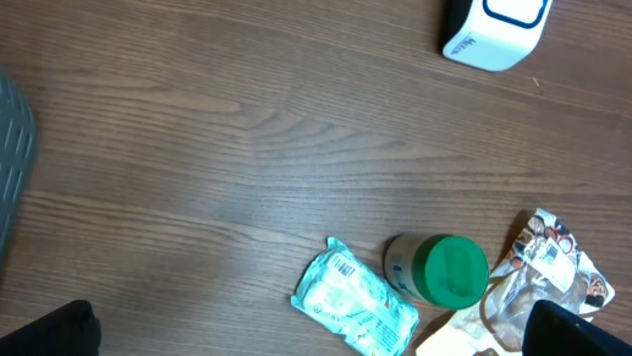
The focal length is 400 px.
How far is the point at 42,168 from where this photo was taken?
353 mm

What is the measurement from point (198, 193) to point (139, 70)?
137 mm

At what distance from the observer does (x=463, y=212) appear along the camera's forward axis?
0.465m

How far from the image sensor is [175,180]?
384mm

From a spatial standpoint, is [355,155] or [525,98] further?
[525,98]

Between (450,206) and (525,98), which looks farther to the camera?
(525,98)

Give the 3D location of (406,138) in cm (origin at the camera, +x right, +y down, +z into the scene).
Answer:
(10.1, -4.4, 45.7)

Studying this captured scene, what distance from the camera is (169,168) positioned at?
1.259 feet

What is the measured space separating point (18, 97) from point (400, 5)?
0.404 meters

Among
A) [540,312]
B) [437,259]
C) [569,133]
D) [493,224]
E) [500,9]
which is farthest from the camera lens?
[569,133]

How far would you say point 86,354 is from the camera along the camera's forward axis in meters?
0.087

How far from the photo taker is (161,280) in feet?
1.212

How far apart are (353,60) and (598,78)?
1.122 feet

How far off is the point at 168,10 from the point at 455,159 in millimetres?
355

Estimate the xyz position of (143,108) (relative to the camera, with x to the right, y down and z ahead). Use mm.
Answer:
(-171, -69, 384)

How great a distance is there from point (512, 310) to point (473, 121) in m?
0.216

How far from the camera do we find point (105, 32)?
38.2cm

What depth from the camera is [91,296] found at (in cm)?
35.2

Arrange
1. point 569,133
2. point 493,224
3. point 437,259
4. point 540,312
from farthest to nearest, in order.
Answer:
point 569,133 → point 493,224 → point 437,259 → point 540,312

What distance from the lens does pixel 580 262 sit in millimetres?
475

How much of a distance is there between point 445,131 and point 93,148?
37.8cm

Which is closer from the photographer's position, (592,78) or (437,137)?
(437,137)

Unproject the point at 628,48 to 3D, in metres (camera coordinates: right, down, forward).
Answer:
(0.425, -0.177, 0.564)
